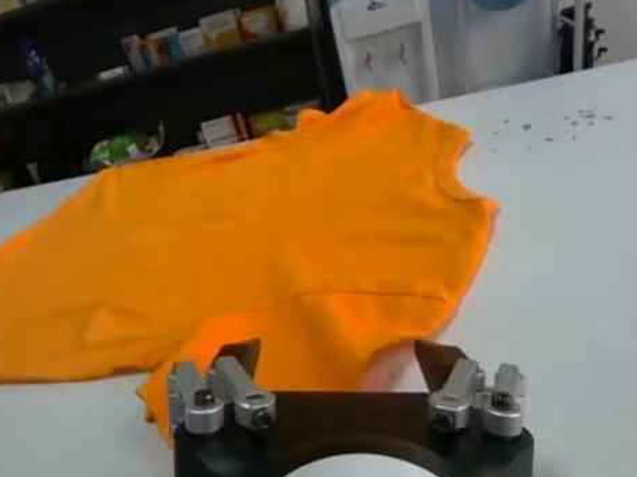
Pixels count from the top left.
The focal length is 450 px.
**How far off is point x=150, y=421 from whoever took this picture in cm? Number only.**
24.5

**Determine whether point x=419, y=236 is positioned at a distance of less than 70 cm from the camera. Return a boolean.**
true

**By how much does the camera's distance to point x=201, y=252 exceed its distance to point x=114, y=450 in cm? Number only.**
16.2

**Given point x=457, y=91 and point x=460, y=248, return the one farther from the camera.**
point x=457, y=91

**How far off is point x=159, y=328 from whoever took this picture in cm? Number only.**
31.5

